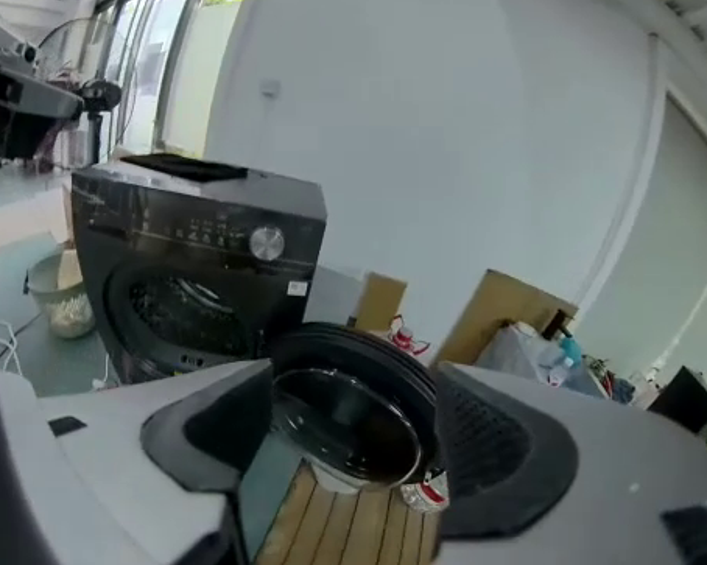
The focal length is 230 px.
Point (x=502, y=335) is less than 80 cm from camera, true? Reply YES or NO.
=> NO
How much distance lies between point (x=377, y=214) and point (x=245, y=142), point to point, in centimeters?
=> roughly 84.5 cm
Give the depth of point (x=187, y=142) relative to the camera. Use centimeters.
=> roughly 148.6 cm
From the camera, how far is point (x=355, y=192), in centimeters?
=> roughly 107.3 cm
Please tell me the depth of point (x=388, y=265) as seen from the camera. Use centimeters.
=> roughly 120.0 cm
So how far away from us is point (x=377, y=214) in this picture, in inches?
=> roughly 43.2 in
